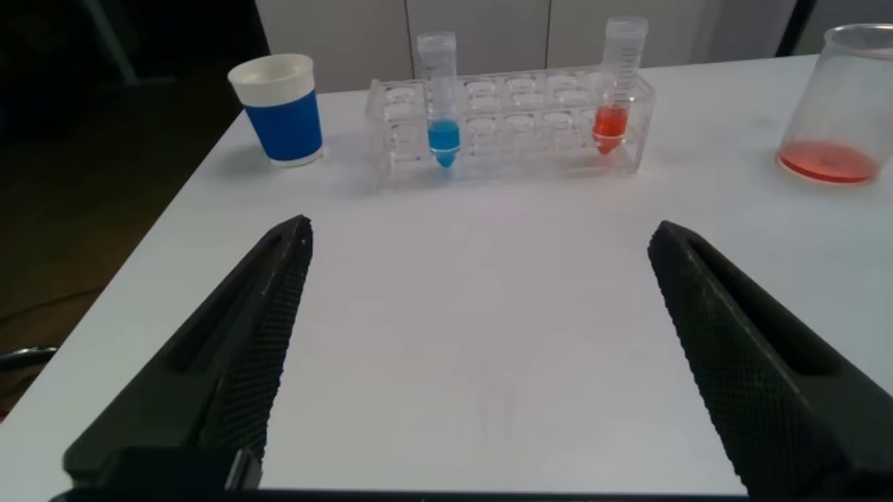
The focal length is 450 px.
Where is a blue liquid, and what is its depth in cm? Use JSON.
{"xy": [444, 140], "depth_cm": 39.5}
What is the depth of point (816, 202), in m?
0.356
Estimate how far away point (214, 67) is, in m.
2.942
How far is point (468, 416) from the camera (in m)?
0.242
